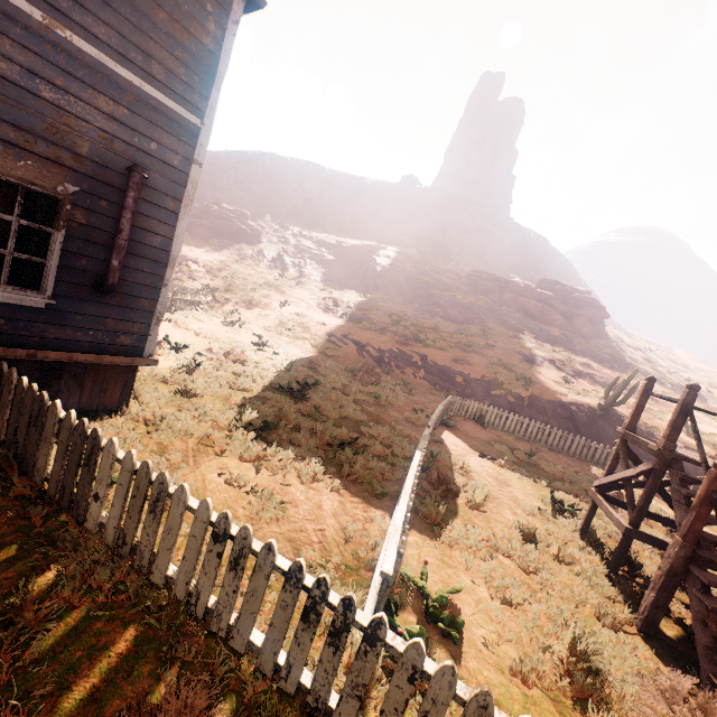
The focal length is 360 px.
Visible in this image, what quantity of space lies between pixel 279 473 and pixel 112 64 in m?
6.25

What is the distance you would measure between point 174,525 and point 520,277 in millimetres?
64855

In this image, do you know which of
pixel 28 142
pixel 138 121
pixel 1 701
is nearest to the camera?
pixel 1 701

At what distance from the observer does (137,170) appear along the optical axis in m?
4.89

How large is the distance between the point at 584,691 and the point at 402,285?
41.0 meters

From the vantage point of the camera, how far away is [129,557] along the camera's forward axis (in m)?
3.53

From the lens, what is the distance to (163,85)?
525cm

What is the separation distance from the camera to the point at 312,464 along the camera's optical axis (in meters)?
6.70

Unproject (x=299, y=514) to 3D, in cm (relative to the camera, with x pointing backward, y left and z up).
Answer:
(-515, 85, -225)

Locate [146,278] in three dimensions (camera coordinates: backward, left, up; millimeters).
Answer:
(-5930, 3511, 1325)

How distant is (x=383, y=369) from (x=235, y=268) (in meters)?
20.3

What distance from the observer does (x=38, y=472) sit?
4051 mm

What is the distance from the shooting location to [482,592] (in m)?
4.80

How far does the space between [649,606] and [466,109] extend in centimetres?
9655

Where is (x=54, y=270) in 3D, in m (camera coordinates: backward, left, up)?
(-4.96, 4.21, 1.22)

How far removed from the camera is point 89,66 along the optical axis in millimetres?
4594

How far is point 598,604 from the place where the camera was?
5234 millimetres

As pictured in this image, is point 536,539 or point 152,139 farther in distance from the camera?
point 536,539

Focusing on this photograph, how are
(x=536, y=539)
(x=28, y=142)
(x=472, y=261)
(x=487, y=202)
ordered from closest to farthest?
(x=28, y=142) → (x=536, y=539) → (x=472, y=261) → (x=487, y=202)

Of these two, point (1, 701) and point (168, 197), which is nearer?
point (1, 701)

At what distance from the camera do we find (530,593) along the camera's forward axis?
491cm

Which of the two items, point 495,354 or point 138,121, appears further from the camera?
point 495,354

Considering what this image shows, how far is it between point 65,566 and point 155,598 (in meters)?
0.92
